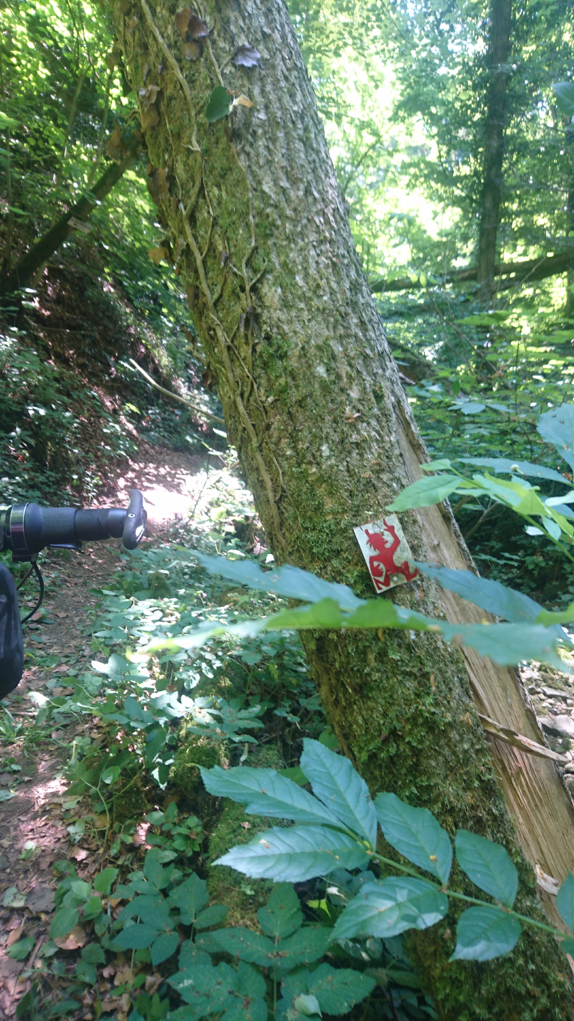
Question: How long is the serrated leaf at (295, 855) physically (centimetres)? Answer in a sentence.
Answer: The true length of the serrated leaf at (295, 855), not its pixel size, is 10.4cm.

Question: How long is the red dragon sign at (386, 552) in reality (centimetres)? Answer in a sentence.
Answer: Judging from the image, the red dragon sign at (386, 552) is about 8.4cm long.

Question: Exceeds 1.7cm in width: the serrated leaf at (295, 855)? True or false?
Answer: true

